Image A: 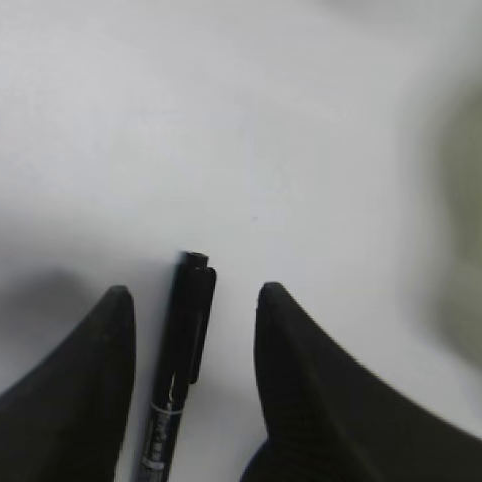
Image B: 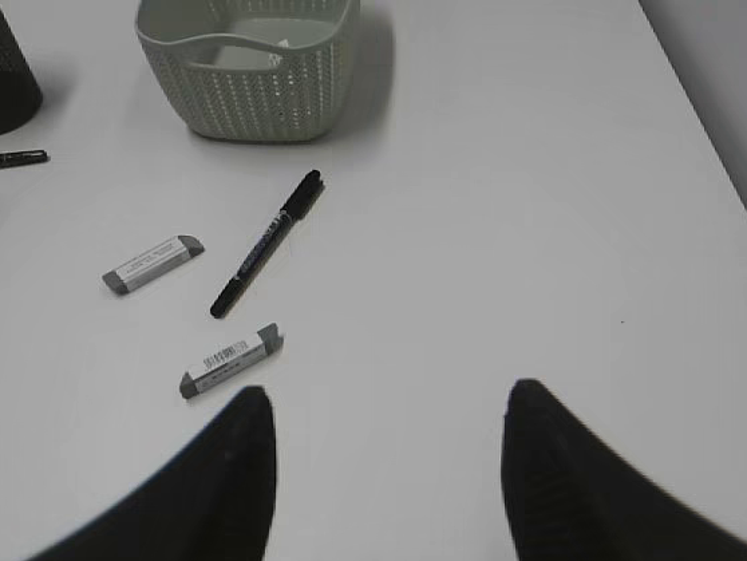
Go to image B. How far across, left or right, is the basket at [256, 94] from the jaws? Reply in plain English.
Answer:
8.8 cm to the left or so.
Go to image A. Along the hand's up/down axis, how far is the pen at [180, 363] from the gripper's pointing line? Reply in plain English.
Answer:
Looks like 3.0 cm down.
